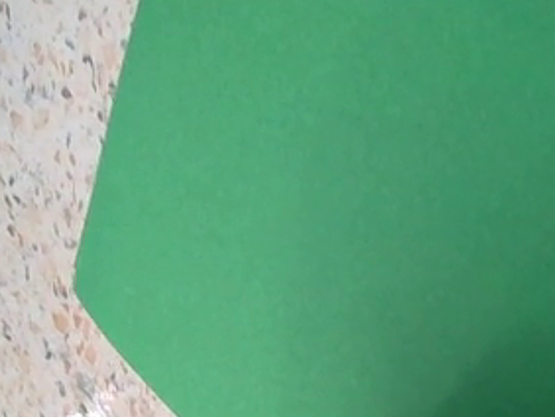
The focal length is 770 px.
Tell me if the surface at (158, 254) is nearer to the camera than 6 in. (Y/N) Y
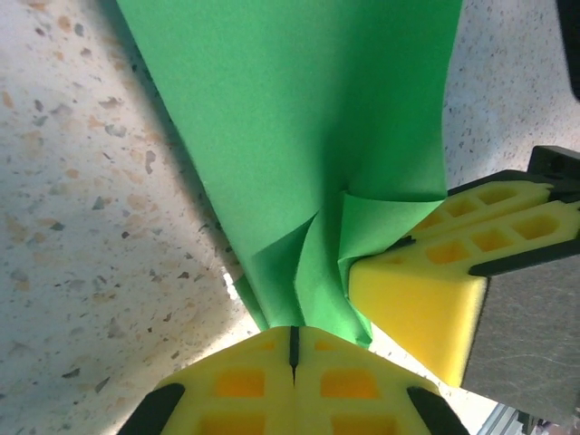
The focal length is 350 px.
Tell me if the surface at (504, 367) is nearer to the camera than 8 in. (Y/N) Y
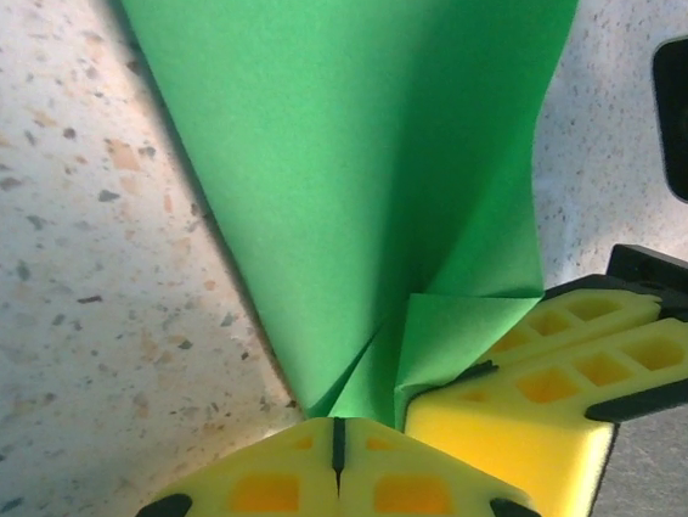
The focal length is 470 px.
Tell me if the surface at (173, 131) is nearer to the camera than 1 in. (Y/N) N
